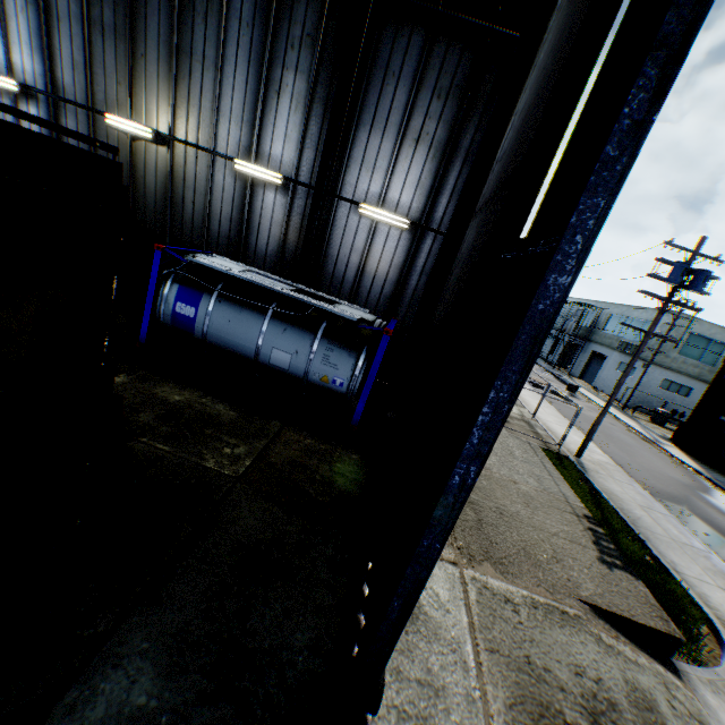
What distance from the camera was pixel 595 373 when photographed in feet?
143

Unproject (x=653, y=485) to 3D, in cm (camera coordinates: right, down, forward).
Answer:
(1351, 572, 1686)

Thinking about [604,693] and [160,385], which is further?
[160,385]

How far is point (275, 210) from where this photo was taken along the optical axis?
12.2 m

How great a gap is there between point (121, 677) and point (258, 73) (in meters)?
13.6

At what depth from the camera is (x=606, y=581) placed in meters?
7.61

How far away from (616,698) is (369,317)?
29.4 ft

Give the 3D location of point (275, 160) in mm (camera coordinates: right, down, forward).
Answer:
(-2768, -6458, 11578)

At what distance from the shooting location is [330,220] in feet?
39.5

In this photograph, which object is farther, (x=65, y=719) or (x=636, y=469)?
(x=636, y=469)

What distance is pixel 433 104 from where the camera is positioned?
10156mm

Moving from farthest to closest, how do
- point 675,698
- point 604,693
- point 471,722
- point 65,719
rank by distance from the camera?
point 675,698 → point 604,693 → point 471,722 → point 65,719

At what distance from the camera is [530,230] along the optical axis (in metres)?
3.62

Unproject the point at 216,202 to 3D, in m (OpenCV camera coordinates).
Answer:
(-5.03, -5.54, 12.52)

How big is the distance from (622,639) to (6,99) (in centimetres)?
2268

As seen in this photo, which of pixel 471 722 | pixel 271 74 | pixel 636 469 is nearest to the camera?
pixel 471 722

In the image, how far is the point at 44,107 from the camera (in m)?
12.3

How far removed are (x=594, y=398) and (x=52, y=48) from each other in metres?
42.1

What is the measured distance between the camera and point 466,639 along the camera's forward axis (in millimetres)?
5219

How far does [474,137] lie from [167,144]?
387 inches

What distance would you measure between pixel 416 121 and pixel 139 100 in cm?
886

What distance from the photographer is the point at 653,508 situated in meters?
13.7

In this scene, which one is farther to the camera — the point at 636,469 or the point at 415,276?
the point at 636,469
